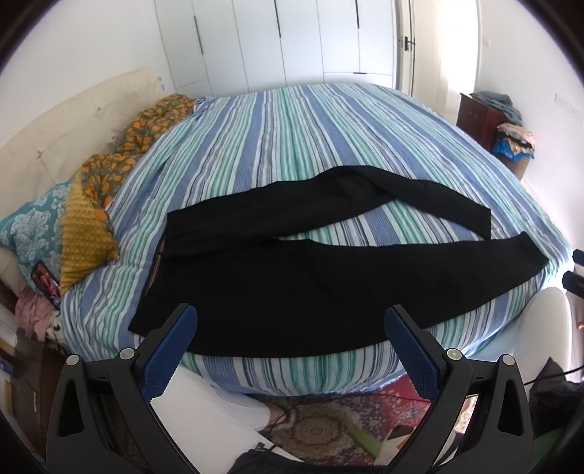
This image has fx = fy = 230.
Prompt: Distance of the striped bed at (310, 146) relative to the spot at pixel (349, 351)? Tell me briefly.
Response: Approximately 0.631 meters.

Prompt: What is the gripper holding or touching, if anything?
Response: Nothing appears to be held between the gripper's fingers, though it's hard to tell whether their tips touch the bed or the dark cloth.

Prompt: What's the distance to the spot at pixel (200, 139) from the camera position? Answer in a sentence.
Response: The depth is 0.858 meters.

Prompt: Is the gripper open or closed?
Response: The gripper is open, with its two dark fingers spread apart.

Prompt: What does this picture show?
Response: A wide-angle view of a bedroom shows dark clothing spread out on a bed with blue and white striped bedding, with patterned pillows to the left and pale cabinet doors behind.

